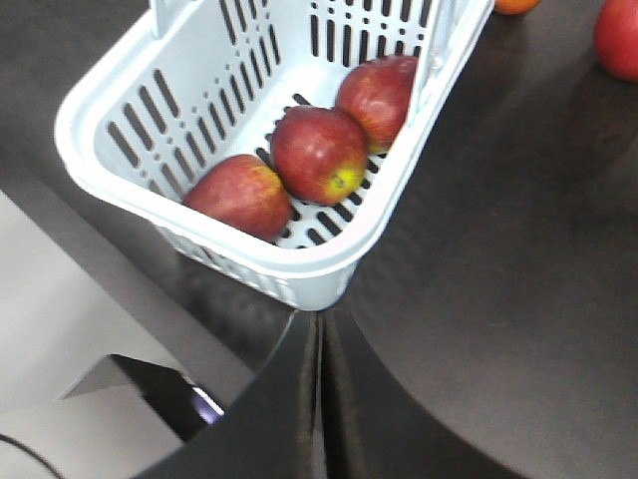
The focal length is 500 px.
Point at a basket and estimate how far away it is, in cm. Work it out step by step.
Location: (101, 150)
Edge pixels: (133, 26), (415, 165)
Span in pixels = √((415 − 133)² + (165 − 26)²) = 314 px
Physical span ≈ 19.5 cm
Distance = focal length × physical span / span in pixels = 500 × 19.5 / 314 = 31.1 cm
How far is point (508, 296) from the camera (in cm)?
35.8
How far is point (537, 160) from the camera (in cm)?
41.2
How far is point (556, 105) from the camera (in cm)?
44.0
